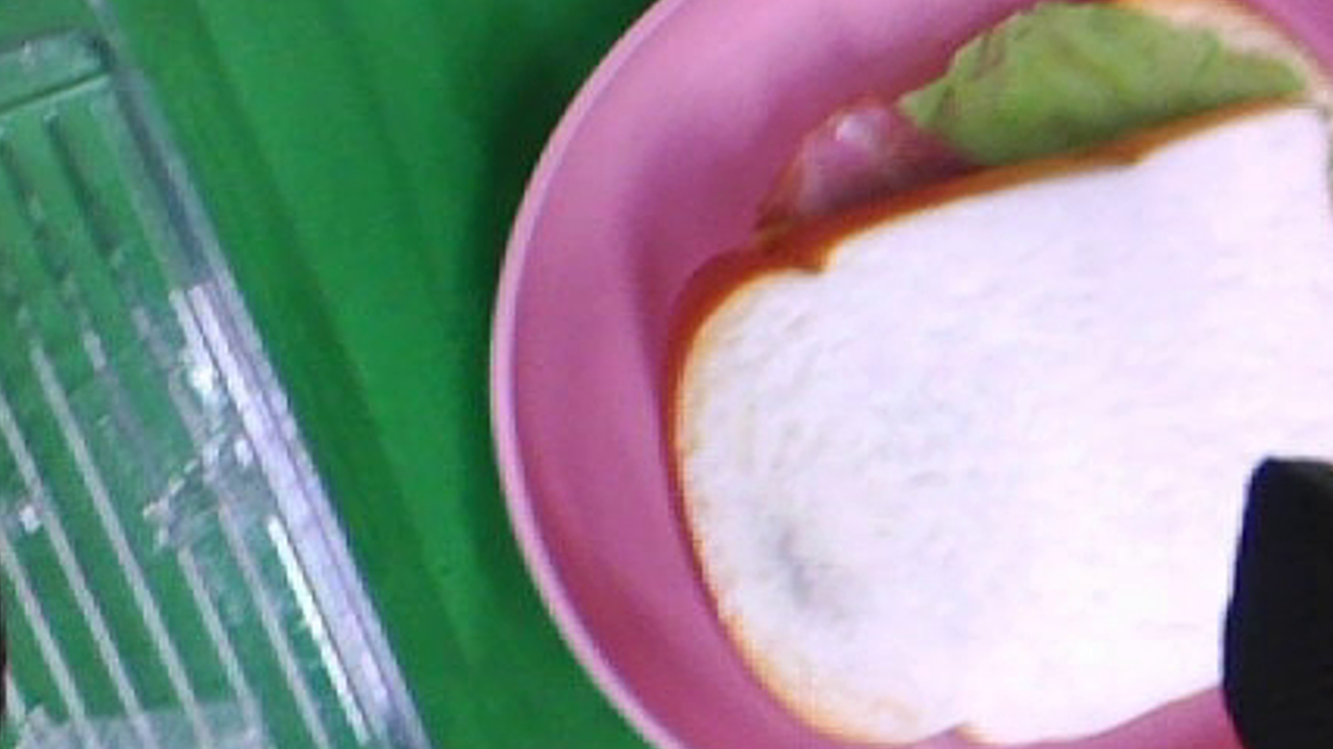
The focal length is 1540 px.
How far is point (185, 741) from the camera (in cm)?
32.6
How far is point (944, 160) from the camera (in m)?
0.298
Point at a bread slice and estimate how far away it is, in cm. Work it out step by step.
Pixel: (981, 410)
Edges: (969, 176), (1105, 727)
Span in the image = sqrt((1105 - 969)**2 + (727 - 176)**2) = 568 px
Real span ~ 10.9 cm
Depth = focal length * real span / span in the image = 1540 * 10.9 / 568 = 29.6 cm
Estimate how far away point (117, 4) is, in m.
0.317
